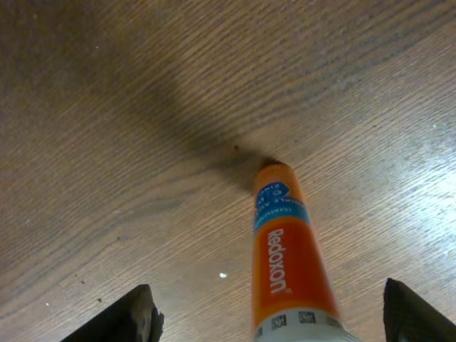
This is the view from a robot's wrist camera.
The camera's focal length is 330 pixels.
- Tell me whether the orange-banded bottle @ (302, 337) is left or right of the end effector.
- Right.
